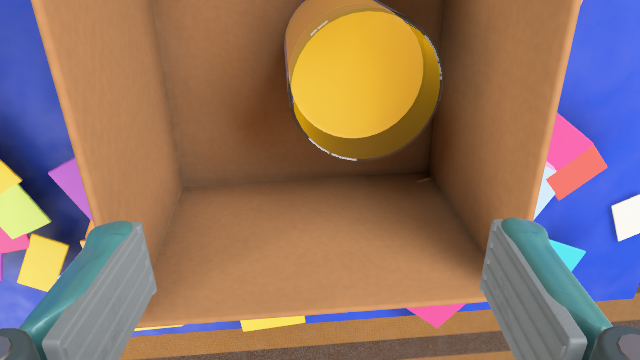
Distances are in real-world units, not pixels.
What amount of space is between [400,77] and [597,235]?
341 mm

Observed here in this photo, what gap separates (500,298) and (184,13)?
1.073 feet

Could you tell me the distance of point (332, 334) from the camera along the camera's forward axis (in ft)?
4.929

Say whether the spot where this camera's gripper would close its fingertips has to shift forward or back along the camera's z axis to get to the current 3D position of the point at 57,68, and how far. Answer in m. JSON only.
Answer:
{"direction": "forward", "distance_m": 0.071}

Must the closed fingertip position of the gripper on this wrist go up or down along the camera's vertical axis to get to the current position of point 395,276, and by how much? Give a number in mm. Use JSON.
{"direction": "down", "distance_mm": 42}

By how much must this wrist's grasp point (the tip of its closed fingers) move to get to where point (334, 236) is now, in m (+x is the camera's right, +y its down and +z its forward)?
(0.012, 0.021, 0.216)

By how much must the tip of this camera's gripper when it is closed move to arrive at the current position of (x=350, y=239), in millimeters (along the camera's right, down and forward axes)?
(24, 23, 212)

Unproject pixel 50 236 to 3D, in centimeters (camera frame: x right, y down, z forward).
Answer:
(-25.8, 5.4, 44.7)

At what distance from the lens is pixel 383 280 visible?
304 mm

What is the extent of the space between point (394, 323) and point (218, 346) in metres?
0.568

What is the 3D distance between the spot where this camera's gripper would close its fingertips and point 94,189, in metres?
0.151

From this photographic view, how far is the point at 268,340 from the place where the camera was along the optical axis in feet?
4.892

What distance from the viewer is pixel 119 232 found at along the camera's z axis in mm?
122

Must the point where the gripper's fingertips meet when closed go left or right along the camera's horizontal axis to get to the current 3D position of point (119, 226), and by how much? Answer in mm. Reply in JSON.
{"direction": "left", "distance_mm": 53}

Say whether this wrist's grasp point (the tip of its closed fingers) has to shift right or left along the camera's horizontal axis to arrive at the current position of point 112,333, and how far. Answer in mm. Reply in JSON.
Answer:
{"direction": "left", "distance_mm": 49}

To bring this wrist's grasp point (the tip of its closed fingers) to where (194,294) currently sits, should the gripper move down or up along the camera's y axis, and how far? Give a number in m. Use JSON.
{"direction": "down", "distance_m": 0.051}

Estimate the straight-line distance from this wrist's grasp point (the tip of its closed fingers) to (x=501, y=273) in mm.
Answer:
50

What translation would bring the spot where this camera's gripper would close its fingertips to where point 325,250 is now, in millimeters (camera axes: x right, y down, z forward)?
(5, 29, 200)

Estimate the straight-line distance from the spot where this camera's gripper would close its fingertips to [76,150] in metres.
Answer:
0.150

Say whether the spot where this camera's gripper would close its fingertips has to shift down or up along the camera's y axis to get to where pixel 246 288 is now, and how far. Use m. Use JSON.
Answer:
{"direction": "down", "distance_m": 0.048}
